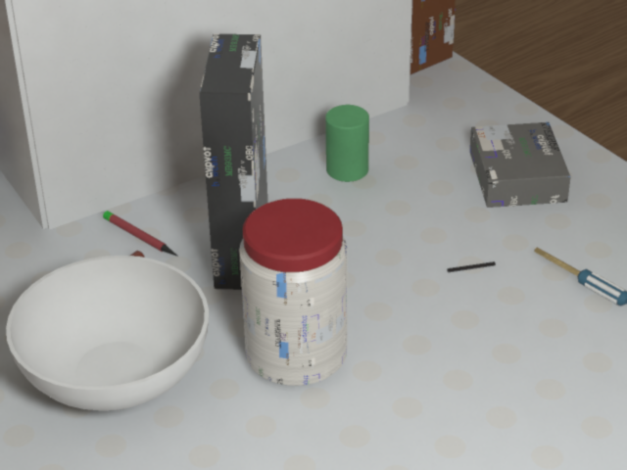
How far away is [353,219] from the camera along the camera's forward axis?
1219 millimetres

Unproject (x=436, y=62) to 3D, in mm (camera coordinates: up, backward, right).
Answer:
(170, -1411, 121)

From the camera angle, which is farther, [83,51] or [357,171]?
[357,171]

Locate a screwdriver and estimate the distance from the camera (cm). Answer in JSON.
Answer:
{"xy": [591, 280], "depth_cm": 113.3}

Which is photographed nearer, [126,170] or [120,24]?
[120,24]

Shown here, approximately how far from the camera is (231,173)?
1078 mm

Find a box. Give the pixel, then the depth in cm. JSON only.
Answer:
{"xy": [232, 147], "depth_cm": 106.2}

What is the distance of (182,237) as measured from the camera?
47.39 inches

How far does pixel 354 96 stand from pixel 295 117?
0.204 ft

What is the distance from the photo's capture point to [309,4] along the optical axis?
1.230 meters

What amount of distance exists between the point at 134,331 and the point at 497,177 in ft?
1.104

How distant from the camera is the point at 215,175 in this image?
1.080 metres

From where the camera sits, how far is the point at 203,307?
1.056 metres

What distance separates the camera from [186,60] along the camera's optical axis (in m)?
1.194

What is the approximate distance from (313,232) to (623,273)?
11.63 inches

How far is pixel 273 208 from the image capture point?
1.028 m

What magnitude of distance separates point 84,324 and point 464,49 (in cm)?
198.0

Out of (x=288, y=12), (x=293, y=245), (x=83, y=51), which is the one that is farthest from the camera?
(x=288, y=12)

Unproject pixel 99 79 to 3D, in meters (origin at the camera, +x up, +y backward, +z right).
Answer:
(0.125, -1.159, -0.173)
